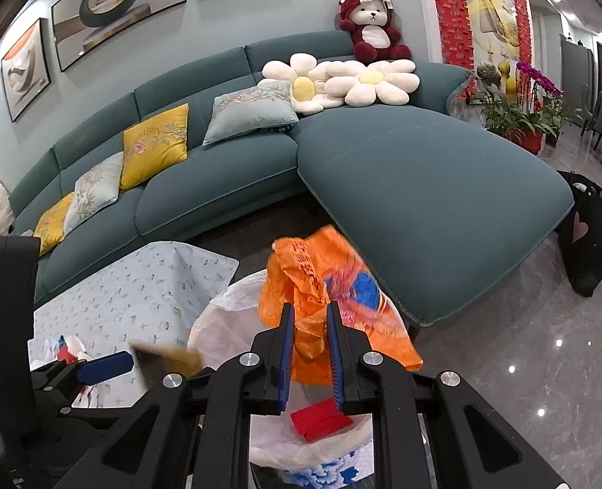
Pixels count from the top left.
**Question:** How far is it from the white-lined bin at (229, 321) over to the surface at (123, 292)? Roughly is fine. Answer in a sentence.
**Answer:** The direct distance between the white-lined bin at (229, 321) and the surface at (123, 292) works out to 274 mm.

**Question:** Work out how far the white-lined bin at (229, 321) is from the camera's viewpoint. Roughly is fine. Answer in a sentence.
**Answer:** The distance between the lens and the white-lined bin at (229, 321) is 312 mm.

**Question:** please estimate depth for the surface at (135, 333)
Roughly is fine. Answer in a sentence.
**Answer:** The camera sees the surface at (135, 333) at a depth of 322 mm.

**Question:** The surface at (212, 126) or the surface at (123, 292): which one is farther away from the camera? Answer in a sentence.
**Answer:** Depth comparison of the surface at (212, 126) and the surface at (123, 292): the farther is the surface at (212, 126).

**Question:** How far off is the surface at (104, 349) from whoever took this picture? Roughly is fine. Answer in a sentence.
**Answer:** In this image, the depth of the surface at (104, 349) is roughly 305 mm.

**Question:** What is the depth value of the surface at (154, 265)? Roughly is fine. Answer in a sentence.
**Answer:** The distance between the camera and the surface at (154, 265) comes out to 441 mm.

